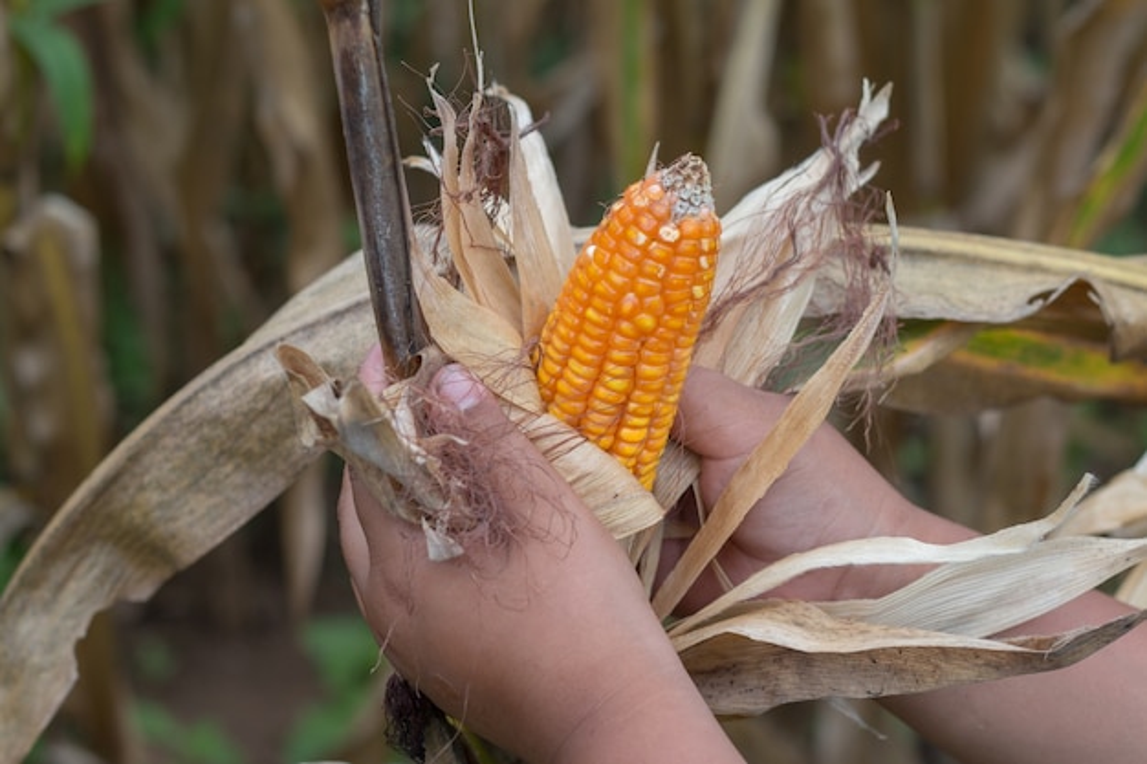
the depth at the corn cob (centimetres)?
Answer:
about 61.1 cm
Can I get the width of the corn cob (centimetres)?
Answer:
about 4.1 cm
